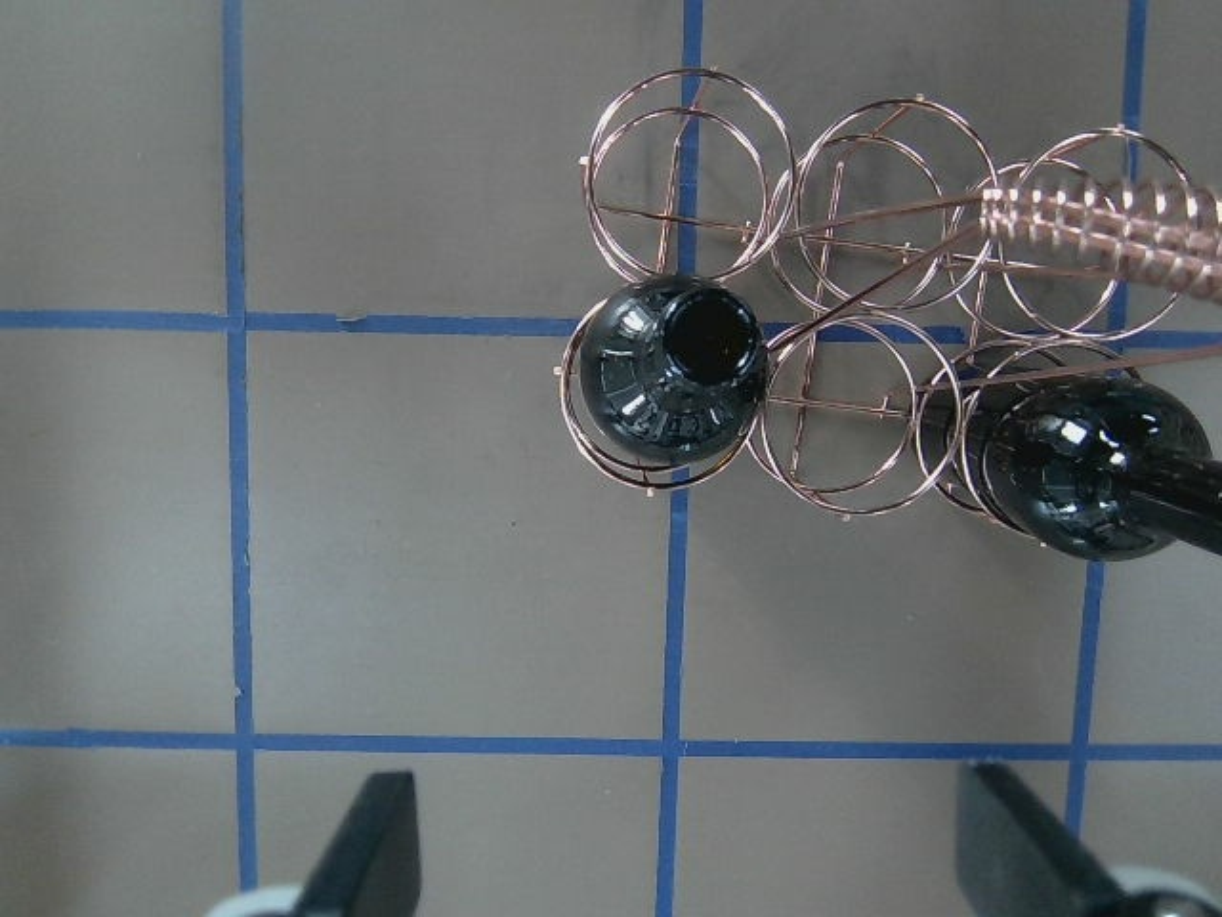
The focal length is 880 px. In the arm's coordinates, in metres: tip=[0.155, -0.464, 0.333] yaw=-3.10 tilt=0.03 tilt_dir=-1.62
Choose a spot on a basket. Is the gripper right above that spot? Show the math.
Basket: at (879, 190)
Spot straight below the gripper: (637, 527)
Gap right in the image ≈ 0.135 m
Gap up in the image ≈ 0.183 m
Image right, in the arm's axes = (cos(yaw), sin(yaw)) = (cos(-3.10), sin(-3.10)) = (-0.999, -0.042)
Image up, in the arm's axes = (-sin(yaw), cos(yaw)) = (0.042, -0.999)
Move = gap right × image right + gap up × image up = 0.135 × (-0.999, -0.042) + 0.183 × (0.042, -0.999) = (-0.127, -0.188) m
Goal = tip + move = (0.155, -0.464) + (-0.127, -0.188) = (0.028, -0.652) m
Length of the move = √((-0.127)² + (-0.188)²) = 0.227 m
Lined up (within 0.02 m)? 0.227 ≥ 0.02, so no
